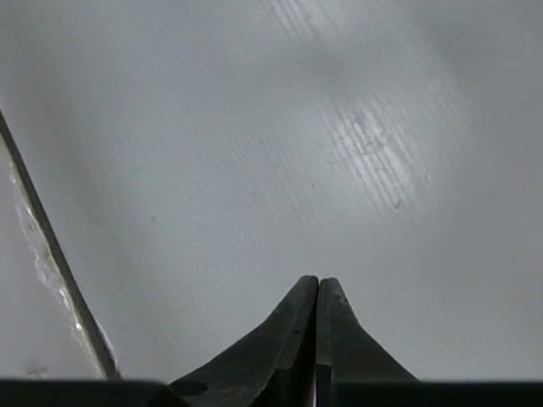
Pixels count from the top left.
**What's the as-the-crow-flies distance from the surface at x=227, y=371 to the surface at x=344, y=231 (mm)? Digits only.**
238

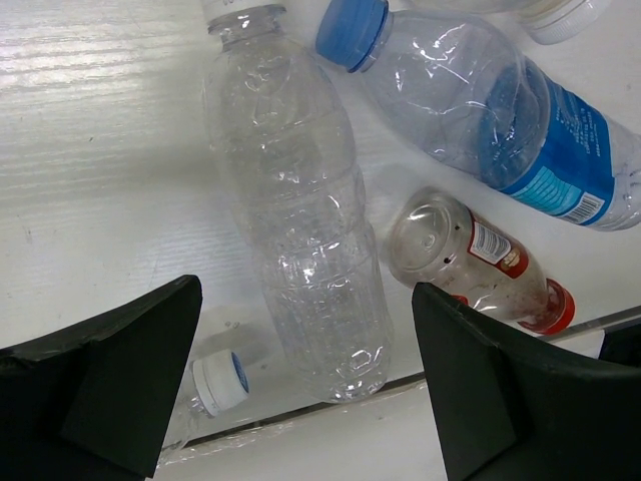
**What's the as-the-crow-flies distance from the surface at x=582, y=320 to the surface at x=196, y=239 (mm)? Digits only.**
332

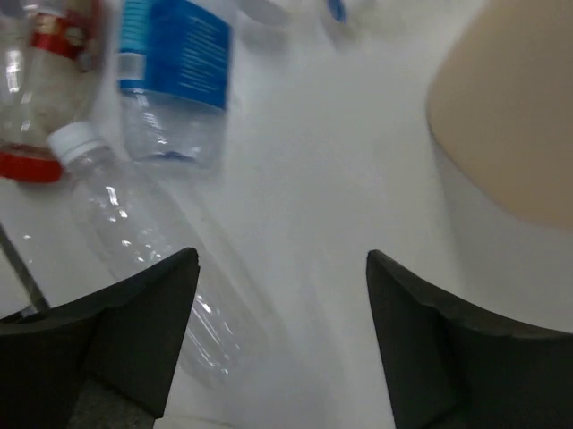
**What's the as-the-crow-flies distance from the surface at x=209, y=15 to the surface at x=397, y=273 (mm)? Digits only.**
218

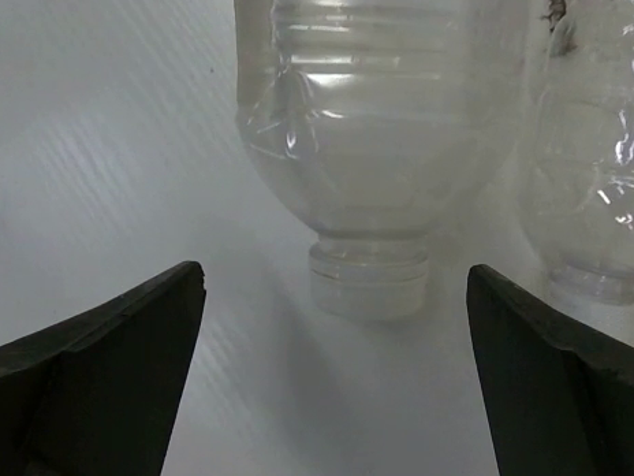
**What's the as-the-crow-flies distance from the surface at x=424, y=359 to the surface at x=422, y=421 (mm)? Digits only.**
30

